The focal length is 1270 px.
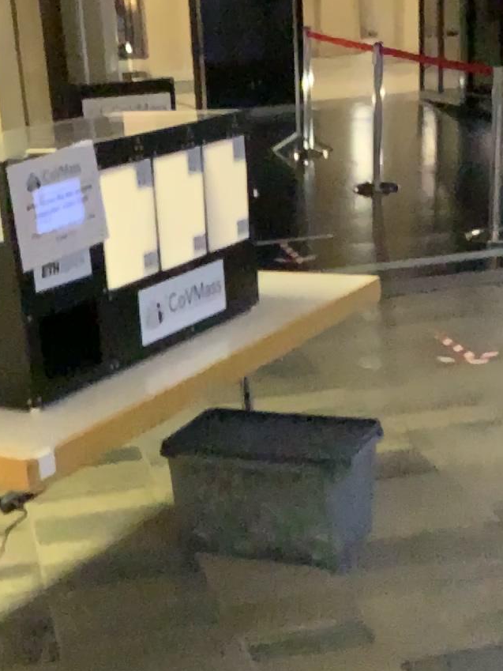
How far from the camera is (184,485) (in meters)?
3.68

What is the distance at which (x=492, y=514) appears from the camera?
383 cm

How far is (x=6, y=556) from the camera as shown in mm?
3750

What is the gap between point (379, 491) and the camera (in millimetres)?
4068

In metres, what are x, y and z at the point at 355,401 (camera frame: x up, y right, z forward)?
(-0.26, 0.41, 4.99)

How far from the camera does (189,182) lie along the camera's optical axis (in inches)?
128

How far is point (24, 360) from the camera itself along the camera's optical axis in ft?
9.02

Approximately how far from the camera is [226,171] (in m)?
3.40

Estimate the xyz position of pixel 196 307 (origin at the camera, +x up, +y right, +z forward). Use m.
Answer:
(0.07, -0.14, 3.29)

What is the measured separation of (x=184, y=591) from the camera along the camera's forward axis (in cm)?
345

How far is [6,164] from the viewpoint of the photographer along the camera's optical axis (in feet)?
8.83
